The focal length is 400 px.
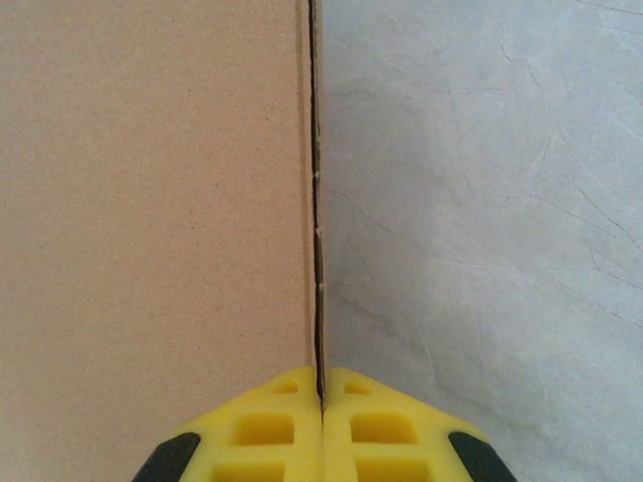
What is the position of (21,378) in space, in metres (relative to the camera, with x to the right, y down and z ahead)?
(-0.119, 0.055, 0.158)

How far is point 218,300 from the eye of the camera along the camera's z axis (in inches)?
5.62

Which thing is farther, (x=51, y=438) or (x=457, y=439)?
(x=51, y=438)

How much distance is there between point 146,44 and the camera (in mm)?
142

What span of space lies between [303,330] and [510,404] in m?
0.097

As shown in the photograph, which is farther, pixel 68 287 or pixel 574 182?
pixel 574 182

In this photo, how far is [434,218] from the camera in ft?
0.627

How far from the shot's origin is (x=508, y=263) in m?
0.176

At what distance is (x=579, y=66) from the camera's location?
7.25 inches

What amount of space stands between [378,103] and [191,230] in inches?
5.01

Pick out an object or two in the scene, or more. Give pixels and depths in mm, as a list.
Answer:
- box (151,181): 144 mm

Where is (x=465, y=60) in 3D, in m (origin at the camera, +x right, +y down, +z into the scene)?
(0.077, -0.094, 0.203)

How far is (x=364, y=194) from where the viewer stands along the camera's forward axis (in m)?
0.205

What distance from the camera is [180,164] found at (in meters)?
0.143

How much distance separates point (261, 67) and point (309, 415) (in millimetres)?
118

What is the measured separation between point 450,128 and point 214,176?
0.403 ft

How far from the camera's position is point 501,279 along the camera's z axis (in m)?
0.176

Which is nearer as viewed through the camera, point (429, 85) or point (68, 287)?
point (68, 287)
